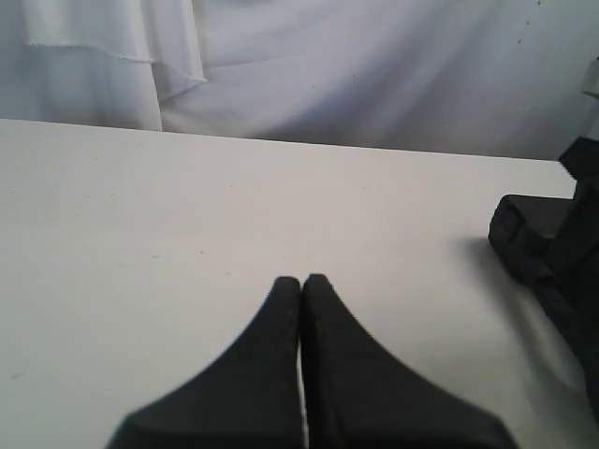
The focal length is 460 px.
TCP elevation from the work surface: 18.8 cm
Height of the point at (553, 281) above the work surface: 3.6 cm
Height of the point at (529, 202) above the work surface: 5.8 cm
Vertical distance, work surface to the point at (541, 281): 3.4 cm
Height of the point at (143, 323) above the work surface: 0.0 cm
